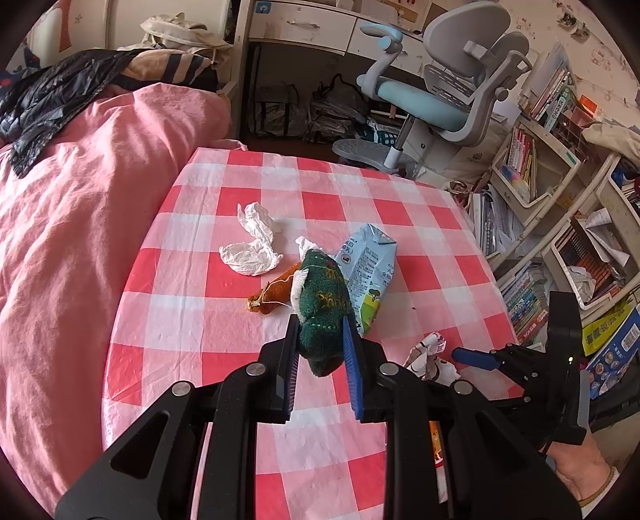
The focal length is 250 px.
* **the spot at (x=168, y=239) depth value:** 23.4 cm.
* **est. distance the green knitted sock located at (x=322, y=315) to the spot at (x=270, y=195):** 24.3 cm.
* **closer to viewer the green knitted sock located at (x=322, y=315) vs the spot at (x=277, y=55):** The green knitted sock located at (x=322, y=315).
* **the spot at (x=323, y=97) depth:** 118.4 cm.
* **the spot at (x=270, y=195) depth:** 31.3 cm.
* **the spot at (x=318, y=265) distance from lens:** 12.5 cm.
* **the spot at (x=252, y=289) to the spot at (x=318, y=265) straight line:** 12.6 cm.
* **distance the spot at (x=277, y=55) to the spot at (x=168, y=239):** 143.0 cm.
